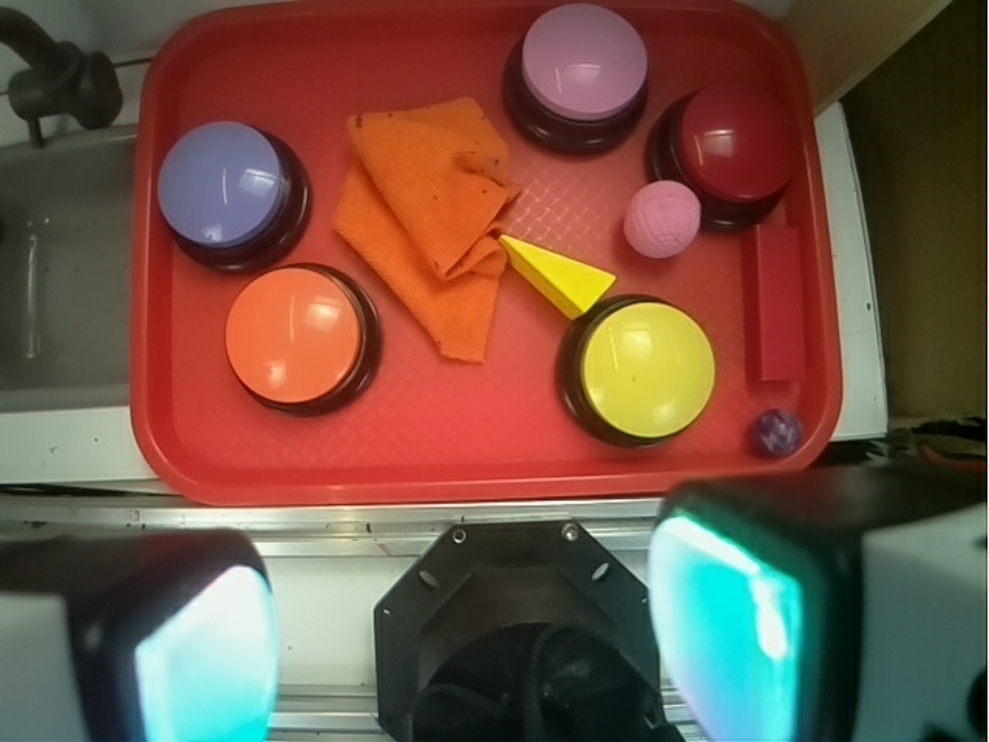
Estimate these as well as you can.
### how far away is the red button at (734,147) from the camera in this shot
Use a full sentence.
From where the picture was taken, the red button at (734,147) is about 0.274 meters away.

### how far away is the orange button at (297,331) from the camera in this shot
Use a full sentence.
From where the picture was taken, the orange button at (297,331) is about 0.268 meters away.

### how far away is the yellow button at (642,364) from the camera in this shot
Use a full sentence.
From where the picture was taken, the yellow button at (642,364) is about 0.271 meters away.

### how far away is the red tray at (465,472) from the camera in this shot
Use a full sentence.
From where the picture was taken, the red tray at (465,472) is about 0.296 meters away.

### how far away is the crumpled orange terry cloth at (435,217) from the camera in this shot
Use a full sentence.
From where the picture was taken, the crumpled orange terry cloth at (435,217) is about 0.276 meters away.

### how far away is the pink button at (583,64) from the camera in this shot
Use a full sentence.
From where the picture was taken, the pink button at (583,64) is about 0.269 meters away.

